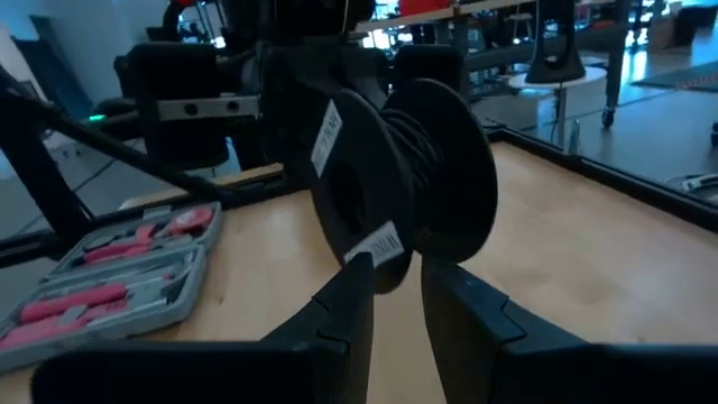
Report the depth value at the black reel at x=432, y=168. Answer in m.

0.14

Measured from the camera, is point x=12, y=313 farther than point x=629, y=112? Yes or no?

no

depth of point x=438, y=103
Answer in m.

0.14

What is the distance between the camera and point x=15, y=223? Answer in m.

2.70

